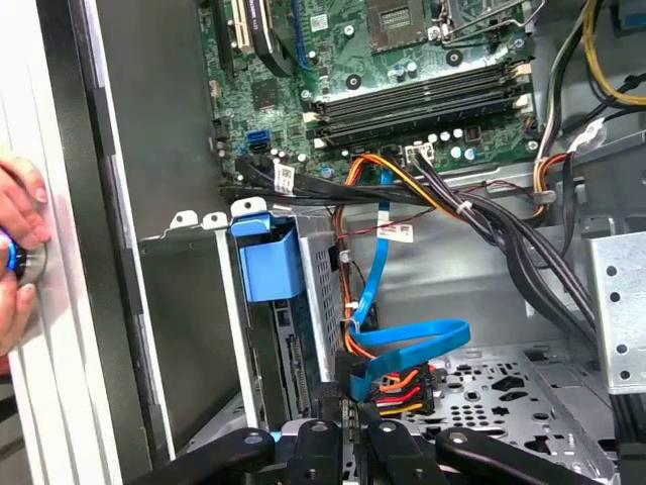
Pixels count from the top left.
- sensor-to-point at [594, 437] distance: 0.183 metres
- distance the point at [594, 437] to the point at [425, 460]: 0.140 metres
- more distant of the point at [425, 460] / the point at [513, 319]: The point at [513, 319]
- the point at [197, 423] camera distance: 0.238 metres
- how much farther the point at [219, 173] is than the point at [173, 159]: 0.072 metres
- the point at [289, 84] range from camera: 0.320 metres
